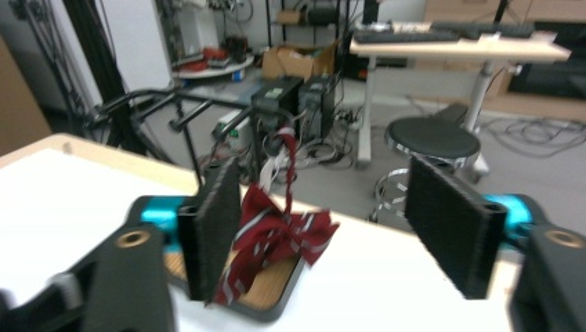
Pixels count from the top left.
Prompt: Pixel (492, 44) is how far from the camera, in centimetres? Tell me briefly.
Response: 124 centimetres from the camera.

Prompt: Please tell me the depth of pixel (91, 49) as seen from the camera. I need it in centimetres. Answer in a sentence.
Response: It's roughly 118 centimetres from the lens.

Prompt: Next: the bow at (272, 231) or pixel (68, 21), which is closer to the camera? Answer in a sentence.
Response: That's the bow at (272, 231).

